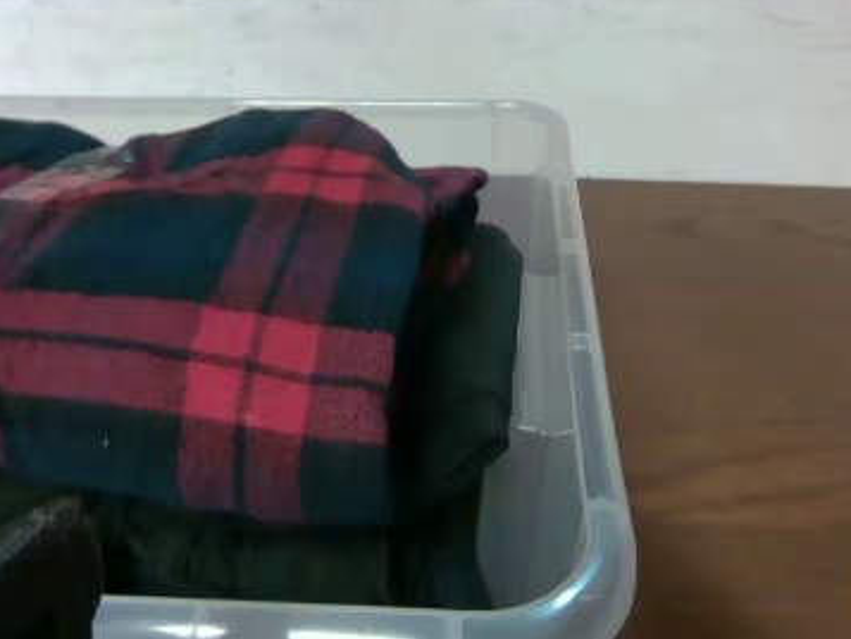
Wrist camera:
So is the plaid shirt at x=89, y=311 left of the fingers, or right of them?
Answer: Left for the plaid shirt at x=89, y=311.
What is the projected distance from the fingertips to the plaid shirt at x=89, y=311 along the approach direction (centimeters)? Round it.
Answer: The plaid shirt at x=89, y=311 is 9 centimeters ahead.
